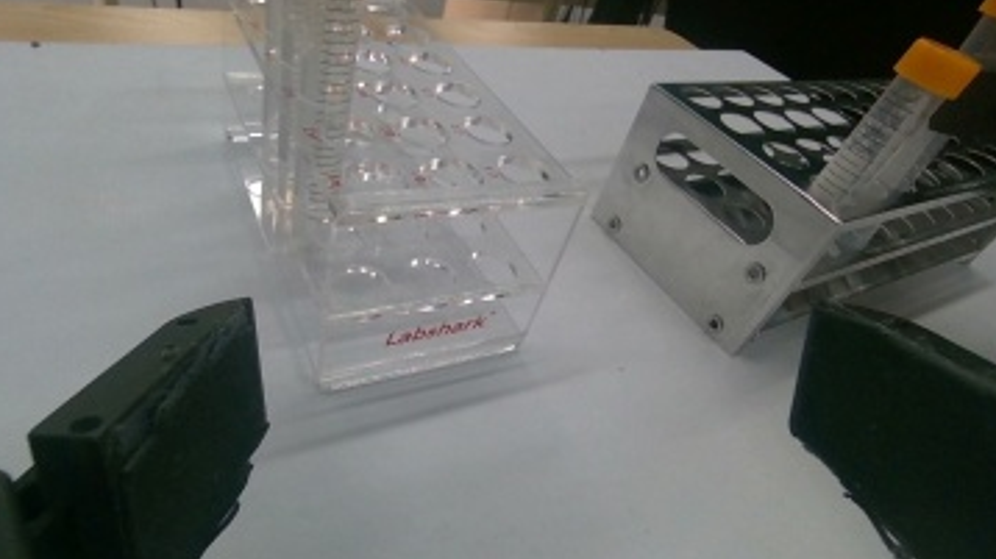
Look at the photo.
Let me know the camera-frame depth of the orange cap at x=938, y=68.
Depth: 18.9 cm.

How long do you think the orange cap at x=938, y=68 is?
close to 2.0 cm

